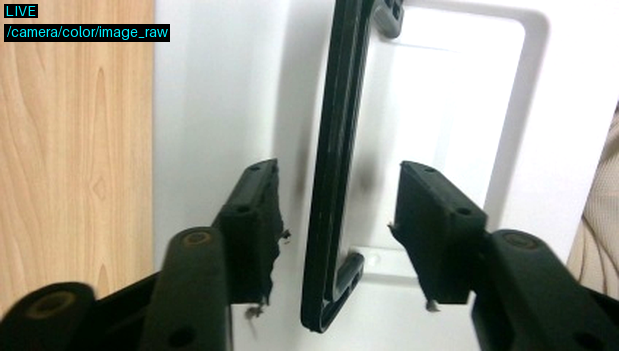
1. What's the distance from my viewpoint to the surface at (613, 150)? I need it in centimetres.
29.8 centimeters, roughly.
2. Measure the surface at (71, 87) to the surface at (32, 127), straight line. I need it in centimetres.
Around 5.2 centimeters.
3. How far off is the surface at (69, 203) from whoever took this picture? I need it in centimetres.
Somewhere near 28.4 centimeters.
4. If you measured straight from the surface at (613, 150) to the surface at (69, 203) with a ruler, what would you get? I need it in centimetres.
Somewhere around 50.8 centimeters.
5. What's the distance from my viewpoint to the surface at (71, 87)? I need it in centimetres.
Close to 26.0 centimeters.
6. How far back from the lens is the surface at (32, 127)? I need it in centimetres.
That's 26.9 centimeters.
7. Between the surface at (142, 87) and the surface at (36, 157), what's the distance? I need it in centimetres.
Roughly 11.8 centimeters in a straight line.
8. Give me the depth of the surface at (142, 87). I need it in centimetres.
Depth: 25.9 centimeters.
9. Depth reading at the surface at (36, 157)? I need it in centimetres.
Approximately 27.5 centimeters.
